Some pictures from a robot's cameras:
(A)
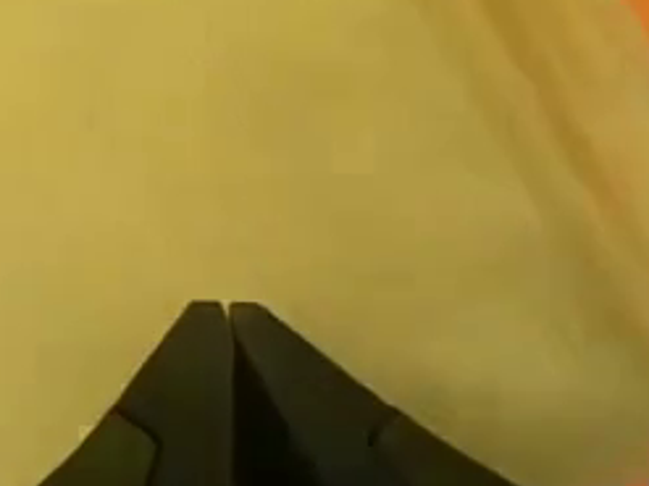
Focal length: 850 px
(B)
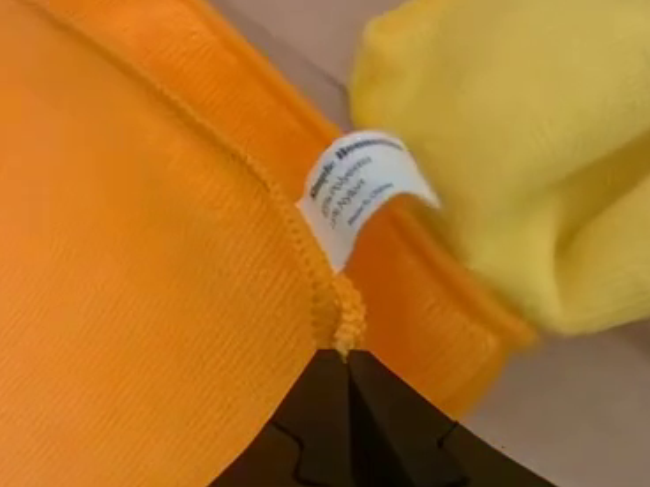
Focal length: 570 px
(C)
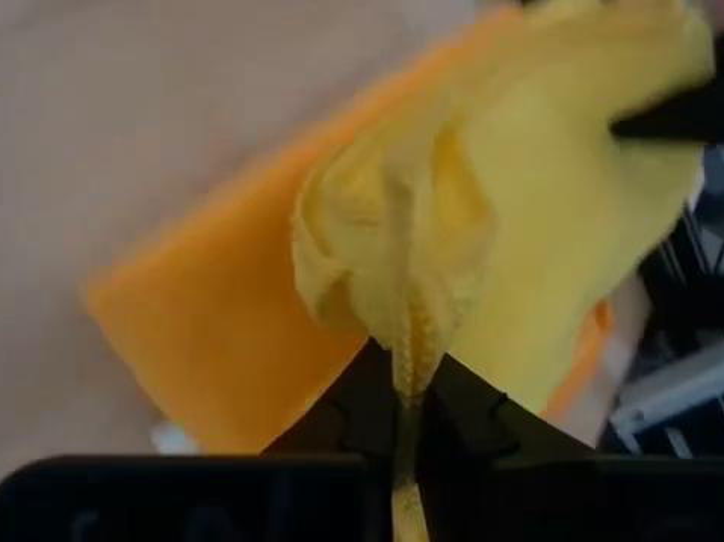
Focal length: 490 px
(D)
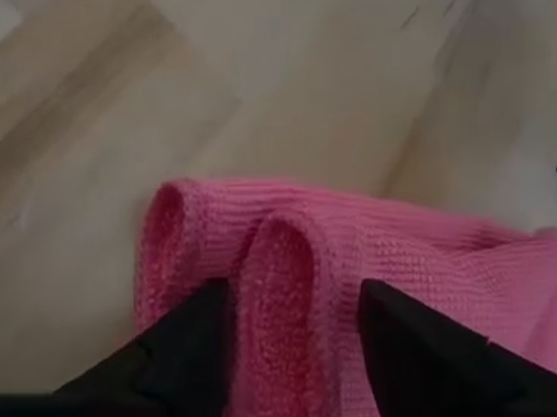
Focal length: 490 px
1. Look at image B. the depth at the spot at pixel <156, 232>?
16.0 cm
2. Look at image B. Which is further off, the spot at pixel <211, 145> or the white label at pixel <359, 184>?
the spot at pixel <211, 145>
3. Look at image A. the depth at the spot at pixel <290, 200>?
16.8 cm
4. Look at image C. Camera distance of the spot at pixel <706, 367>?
29.0 cm
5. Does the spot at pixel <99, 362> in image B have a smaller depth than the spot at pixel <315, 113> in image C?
yes
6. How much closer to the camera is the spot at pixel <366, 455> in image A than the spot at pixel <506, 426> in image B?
7.9 cm
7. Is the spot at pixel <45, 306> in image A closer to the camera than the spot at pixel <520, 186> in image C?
no
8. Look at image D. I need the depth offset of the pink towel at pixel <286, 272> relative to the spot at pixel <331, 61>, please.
-3.7 cm
